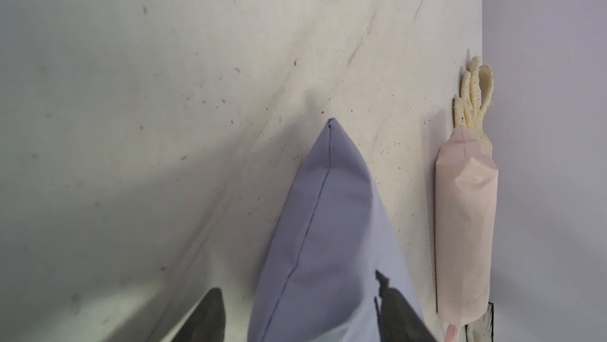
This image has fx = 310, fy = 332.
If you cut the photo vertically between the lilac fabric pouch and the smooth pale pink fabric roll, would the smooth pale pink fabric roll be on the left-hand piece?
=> no
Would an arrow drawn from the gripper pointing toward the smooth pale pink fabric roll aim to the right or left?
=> right
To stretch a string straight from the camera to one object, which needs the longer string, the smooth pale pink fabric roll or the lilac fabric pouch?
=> the smooth pale pink fabric roll
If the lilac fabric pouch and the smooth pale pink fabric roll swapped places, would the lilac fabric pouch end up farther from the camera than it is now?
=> yes
